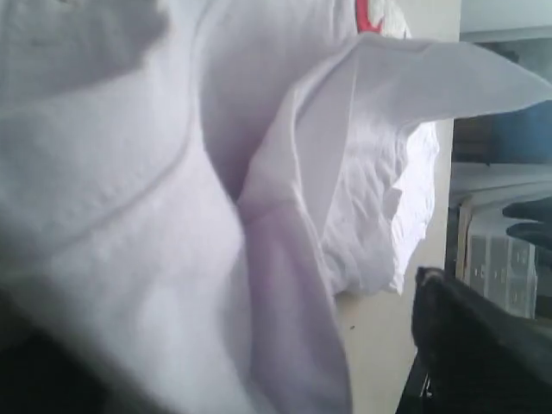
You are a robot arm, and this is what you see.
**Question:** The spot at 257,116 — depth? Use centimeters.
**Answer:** approximately 18.2 cm

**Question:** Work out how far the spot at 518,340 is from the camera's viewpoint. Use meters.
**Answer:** approximately 0.079 m

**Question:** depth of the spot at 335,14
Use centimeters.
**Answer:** approximately 23.2 cm

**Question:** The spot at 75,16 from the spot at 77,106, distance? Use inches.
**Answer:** approximately 0.8 in

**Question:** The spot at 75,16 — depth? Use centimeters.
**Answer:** approximately 10.2 cm

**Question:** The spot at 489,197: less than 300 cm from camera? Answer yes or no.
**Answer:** yes

